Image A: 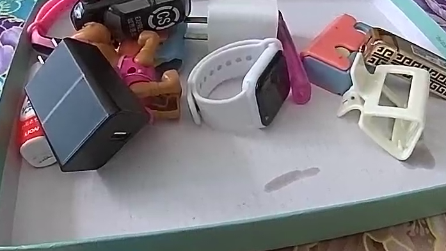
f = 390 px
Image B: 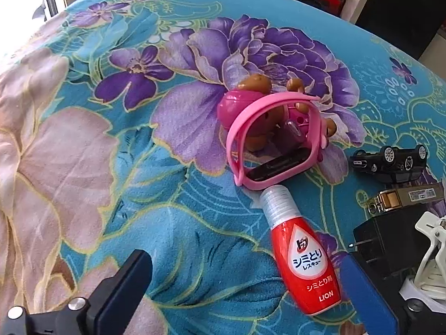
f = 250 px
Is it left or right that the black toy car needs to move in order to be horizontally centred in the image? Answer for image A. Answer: Right
